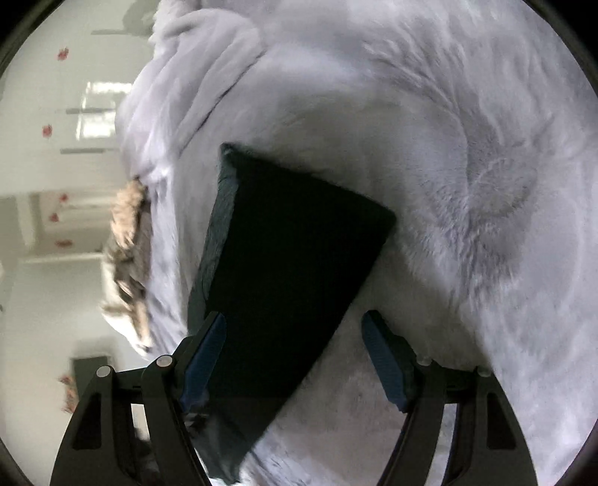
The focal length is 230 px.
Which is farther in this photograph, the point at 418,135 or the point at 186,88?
the point at 186,88

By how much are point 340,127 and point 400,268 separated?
81 millimetres

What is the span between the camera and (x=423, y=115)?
7.7 centimetres

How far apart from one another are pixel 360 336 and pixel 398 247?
0.050 metres

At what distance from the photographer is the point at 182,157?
0.951 feet

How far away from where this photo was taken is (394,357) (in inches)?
2.87

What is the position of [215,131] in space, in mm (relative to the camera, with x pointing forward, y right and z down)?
(213, -86, -133)

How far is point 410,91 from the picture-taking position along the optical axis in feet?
0.260

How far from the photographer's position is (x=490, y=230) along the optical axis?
0.208ft

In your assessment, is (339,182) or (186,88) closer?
(339,182)

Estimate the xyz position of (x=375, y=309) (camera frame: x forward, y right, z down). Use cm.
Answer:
(10.6, 4.0, 2.8)

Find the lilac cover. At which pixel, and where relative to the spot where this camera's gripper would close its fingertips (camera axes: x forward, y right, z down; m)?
[187, 75], offset (0.102, -0.156, -0.296)

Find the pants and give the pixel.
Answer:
[284, 254]

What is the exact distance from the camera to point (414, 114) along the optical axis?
0.264 feet

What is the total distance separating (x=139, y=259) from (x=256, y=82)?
0.656 meters

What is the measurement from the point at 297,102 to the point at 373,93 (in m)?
0.057

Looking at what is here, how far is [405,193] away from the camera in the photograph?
9.1 centimetres

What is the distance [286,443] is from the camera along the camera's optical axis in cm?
15.0

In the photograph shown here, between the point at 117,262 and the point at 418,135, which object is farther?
the point at 117,262
